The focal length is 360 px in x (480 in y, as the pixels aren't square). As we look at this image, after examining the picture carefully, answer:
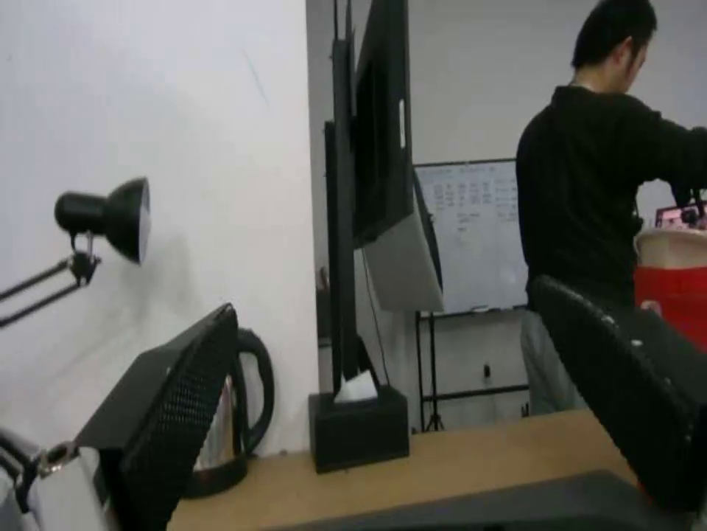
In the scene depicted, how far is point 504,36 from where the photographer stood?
276.0cm

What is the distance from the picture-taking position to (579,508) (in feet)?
1.719

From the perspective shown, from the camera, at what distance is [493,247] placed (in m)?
2.615

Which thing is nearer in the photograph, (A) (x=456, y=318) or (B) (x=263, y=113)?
(B) (x=263, y=113)

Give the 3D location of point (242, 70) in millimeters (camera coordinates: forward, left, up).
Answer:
(758, 230, 319)

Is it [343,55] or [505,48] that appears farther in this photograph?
[505,48]

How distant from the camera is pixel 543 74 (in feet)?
9.040

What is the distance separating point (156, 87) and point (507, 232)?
243.7cm

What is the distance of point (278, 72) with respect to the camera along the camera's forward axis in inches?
30.31

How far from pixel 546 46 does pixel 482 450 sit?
2.871 meters

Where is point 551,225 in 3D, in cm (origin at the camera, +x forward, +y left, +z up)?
(115.3, -65.3, 10.9)

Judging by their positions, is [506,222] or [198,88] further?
[506,222]

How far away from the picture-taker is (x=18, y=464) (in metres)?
0.522

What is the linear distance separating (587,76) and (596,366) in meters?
1.421

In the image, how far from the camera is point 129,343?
724mm

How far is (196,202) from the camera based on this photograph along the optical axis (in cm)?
74.5

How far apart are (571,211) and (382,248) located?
36.31 inches

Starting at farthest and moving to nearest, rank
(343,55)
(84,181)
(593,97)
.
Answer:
(593,97), (343,55), (84,181)

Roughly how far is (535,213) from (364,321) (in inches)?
70.51

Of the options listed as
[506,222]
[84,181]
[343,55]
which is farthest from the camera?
[506,222]

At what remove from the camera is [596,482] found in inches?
22.77

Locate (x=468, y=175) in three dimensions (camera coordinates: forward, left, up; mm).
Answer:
(2587, -855, 515)

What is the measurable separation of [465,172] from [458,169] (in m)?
0.056
